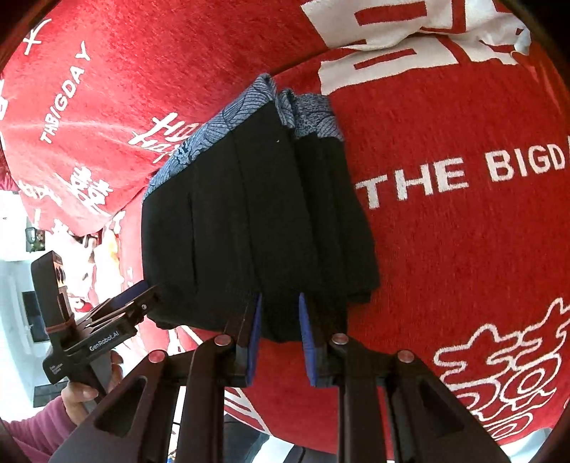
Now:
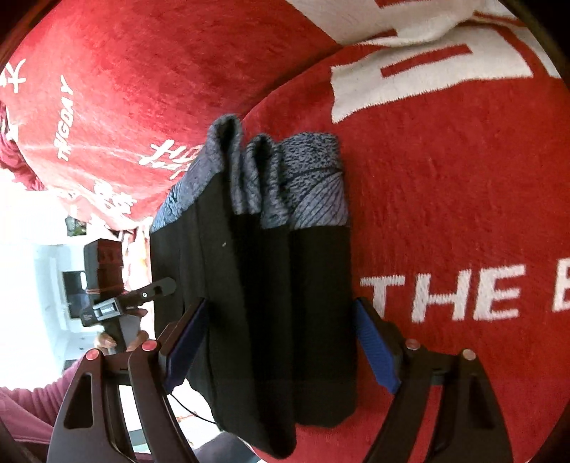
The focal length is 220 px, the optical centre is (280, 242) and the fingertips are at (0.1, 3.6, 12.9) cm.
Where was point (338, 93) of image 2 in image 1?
[323, 79]
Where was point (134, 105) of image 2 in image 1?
[156, 74]
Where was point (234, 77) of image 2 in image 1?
[252, 60]
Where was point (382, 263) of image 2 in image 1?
[369, 171]
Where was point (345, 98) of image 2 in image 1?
[330, 81]
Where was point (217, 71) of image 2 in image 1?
[242, 53]
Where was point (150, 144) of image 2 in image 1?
[152, 117]
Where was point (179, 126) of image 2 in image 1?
[190, 98]
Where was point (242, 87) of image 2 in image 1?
[254, 69]
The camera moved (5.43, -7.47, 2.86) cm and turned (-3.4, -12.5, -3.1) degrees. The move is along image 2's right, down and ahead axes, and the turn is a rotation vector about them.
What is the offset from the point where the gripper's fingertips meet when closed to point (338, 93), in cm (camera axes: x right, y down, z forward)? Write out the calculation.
Match in image 1: (323, 79)
Lens distortion: too large to triangulate
Depth ≈ 13.2 cm
Right of the camera ≈ 4.4 cm
Down from the camera ≈ -11.2 cm
From the fingertips = (right, down, depth) − fingertips = (4.4, -11.2, 13.2) − (0.1, 3.6, 12.9) = (4.3, -14.8, 0.3) cm
Between the fingers? no
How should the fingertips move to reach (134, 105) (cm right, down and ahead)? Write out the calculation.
Match in image 1: (156, 74)
Lens distortion: large, but it has little effect on this depth
Without the rotation = (156, 74) rotated by (3.4, 12.5, 3.1) degrees = (218, 64)
Parallax in x = 218 − 134 = 84 px
Pixels from centre = 218 − 280 = -62 px
Depth = (focal length × move right − pixels from centre × move ahead) / parallax = (220 × 5.43 − (-62) × 2.86) / 84 = (1194.6 − (-177.32)) / 84 = 1371.92 / 84 = 16.3 cm
Right of the camera ≈ -15.8 cm
Down from the camera ≈ -14.8 cm
From the fingertips = (right, down, depth) − fingertips = (-15.8, -14.8, 16.3) − (0.1, 3.6, 12.9) = (-15.9, -18.4, 3.4) cm
Between the fingers? no
